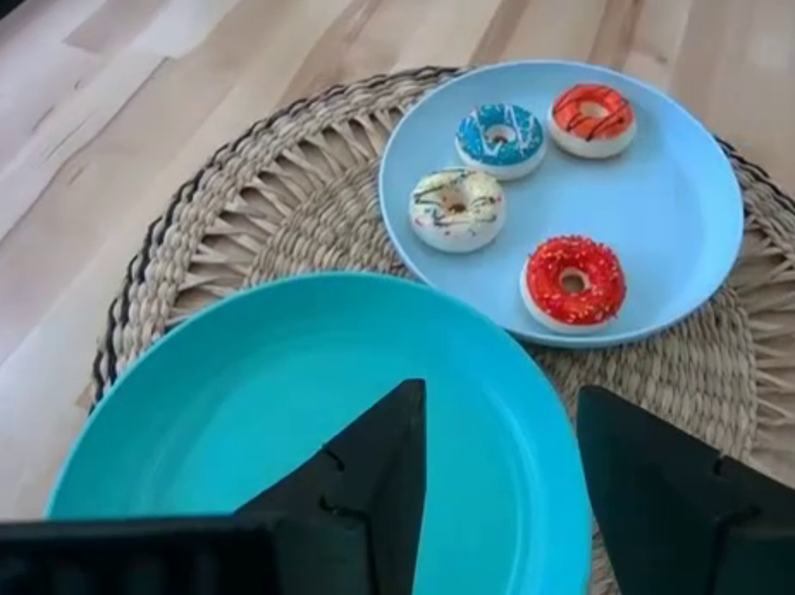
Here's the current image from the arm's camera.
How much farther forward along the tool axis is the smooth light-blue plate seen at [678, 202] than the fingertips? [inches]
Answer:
Roughly 8.5 inches.
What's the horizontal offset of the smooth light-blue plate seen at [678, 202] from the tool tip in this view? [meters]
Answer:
0.111 meters to the right.
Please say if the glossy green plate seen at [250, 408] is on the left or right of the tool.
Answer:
Left.
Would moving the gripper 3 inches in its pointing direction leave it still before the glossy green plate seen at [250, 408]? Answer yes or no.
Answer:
Yes.
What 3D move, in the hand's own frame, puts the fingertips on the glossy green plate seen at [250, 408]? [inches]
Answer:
4.0 inches to the left, 2.7 inches down, 4.7 inches forward.
